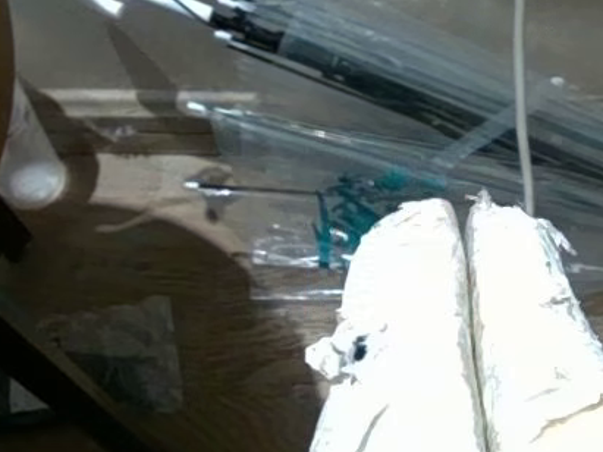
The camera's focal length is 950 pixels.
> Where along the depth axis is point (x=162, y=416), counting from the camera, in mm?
785
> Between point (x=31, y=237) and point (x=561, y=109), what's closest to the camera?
point (x=561, y=109)
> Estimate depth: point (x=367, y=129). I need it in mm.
755
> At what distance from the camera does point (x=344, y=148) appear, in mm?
749
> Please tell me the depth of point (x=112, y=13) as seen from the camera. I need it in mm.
758
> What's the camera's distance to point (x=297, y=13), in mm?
706
